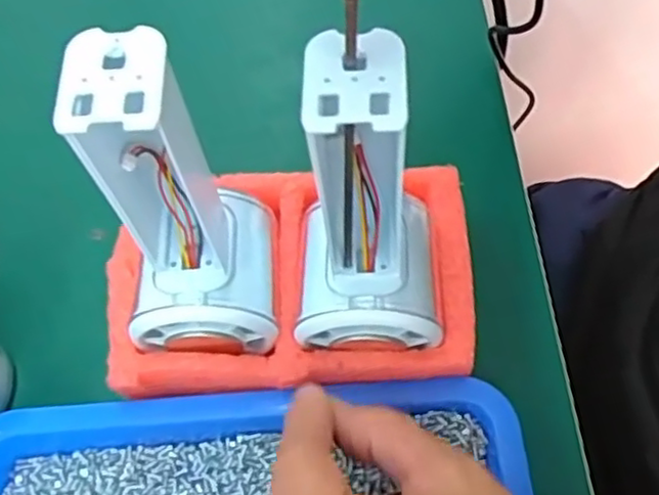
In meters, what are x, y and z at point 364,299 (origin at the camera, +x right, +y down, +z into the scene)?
(0.013, 0.019, 0.250)

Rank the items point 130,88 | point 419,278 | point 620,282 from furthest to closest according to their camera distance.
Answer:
point 620,282 → point 419,278 → point 130,88

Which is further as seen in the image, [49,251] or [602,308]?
[602,308]

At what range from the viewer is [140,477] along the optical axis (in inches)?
10.98

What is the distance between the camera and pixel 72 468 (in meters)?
0.279

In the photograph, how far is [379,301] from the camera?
0.817ft

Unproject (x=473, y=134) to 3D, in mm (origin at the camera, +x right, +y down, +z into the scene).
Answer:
(64, -50, 308)

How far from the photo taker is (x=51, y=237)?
1.144ft

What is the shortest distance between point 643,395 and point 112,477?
259 millimetres

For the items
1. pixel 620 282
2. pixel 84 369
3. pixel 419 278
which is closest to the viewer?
pixel 419 278

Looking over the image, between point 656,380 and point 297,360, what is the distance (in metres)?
0.197

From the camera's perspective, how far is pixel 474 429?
0.275 metres

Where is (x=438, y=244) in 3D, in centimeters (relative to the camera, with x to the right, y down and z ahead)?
(4.5, -0.1, 28.7)

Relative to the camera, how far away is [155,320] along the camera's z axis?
25.2cm

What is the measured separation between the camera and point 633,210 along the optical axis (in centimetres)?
42.4

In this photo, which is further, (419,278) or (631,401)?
(631,401)

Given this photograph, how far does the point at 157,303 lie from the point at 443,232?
11.9cm

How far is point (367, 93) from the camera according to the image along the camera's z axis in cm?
17.3

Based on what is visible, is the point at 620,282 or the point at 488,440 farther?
the point at 620,282

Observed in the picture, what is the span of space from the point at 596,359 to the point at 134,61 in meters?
0.303

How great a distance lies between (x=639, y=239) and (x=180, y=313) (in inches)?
10.95

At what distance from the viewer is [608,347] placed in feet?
1.237
